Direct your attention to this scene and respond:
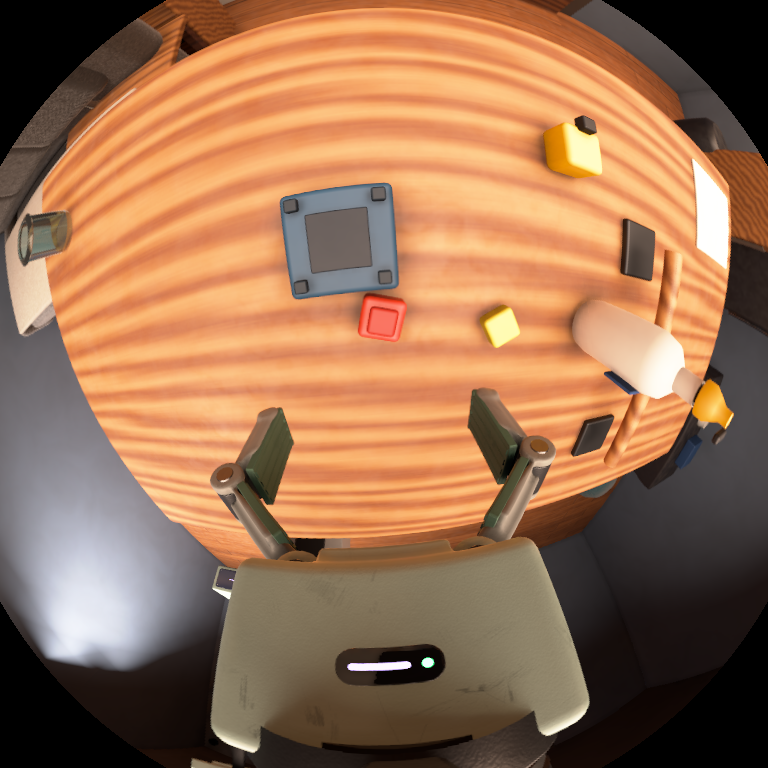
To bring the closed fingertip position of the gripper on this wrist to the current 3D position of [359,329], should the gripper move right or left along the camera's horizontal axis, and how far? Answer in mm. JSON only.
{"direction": "left", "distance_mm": 22}

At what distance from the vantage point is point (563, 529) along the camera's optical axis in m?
2.33

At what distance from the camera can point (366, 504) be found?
1.443 feet

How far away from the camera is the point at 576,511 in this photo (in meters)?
2.14

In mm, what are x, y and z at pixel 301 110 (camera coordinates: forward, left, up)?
(158, 84, 279)

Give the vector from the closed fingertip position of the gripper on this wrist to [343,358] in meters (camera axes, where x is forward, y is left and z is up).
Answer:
(0.166, 0.043, 0.046)

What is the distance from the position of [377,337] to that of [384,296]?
4.2 centimetres

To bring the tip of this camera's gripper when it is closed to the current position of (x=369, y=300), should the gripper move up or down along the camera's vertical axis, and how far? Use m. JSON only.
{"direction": "up", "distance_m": 0.097}

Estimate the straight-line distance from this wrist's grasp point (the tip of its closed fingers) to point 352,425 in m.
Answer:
0.22

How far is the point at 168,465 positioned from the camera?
384mm

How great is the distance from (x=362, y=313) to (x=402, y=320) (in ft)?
0.13

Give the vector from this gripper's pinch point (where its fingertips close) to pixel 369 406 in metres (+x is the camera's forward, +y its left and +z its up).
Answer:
(0.200, 0.015, -0.011)

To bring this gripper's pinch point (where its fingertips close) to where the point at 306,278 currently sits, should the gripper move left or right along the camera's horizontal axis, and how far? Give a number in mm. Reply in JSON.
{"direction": "left", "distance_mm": 66}

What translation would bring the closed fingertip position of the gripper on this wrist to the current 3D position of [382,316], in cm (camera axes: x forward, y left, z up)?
(10.9, -0.1, 8.1)

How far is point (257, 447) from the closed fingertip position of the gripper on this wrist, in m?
0.06

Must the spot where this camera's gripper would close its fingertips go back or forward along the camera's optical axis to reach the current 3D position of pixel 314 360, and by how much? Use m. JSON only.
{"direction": "forward", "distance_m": 0.165}

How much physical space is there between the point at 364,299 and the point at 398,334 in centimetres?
4.9

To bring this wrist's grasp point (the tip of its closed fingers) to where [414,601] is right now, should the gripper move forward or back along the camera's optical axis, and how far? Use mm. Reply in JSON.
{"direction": "back", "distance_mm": 97}

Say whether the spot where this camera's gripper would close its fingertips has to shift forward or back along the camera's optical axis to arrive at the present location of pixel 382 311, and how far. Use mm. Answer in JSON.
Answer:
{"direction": "forward", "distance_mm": 107}

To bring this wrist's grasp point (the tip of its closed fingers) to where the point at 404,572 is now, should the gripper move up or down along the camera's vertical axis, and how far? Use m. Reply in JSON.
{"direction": "down", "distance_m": 0.021}
